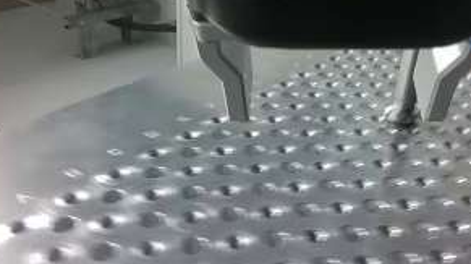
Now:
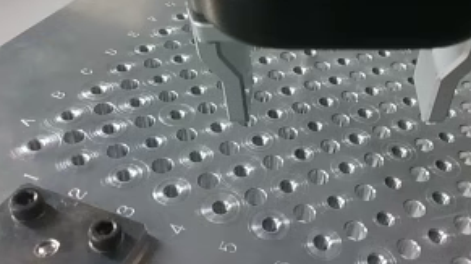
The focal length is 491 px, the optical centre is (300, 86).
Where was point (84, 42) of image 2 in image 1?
[142, 115]
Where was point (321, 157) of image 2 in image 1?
out of view
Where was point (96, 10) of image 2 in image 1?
[168, 86]
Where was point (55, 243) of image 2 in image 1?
out of view
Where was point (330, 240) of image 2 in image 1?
out of view
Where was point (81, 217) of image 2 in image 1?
out of view
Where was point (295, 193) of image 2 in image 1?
out of view
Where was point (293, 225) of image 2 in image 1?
out of view
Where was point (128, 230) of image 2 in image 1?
out of view
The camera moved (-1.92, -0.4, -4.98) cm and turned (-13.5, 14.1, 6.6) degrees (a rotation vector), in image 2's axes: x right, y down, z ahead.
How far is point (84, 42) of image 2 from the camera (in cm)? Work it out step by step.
Match in image 1: (142, 115)
Lens distortion: small
With the camera's turn undone = (142, 115) rotated by (13.5, -14.1, -6.6) degrees = (-11, 23)
Disparity in x = -11 - 84 = -95 px
Pixels from centre = -11 - 300 = -311 px
Depth = (focal length * move right - pixels from centre * move ahead) / disparity = (491 * (-1.92) - (-311) * (-4.98)) / (-95) = (-942.72 - 1548.78) / (-95) = -2491.5 / (-95) = 26.2 cm
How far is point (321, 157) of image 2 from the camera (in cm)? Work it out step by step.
Match in image 1: out of view, so can't triangulate
Estimated depth ~ 21.3 cm
